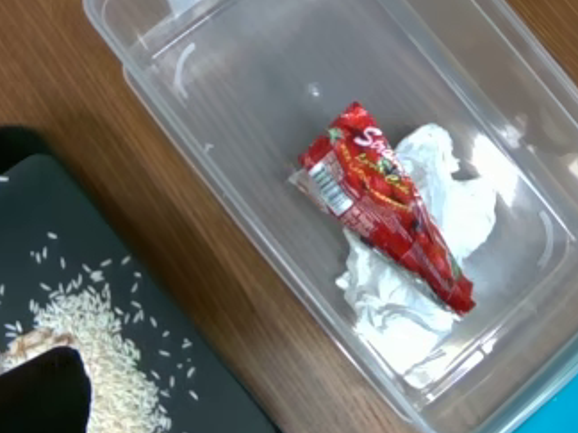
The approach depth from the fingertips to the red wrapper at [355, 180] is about 23.1 centimeters.
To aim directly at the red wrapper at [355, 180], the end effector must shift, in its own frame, down.
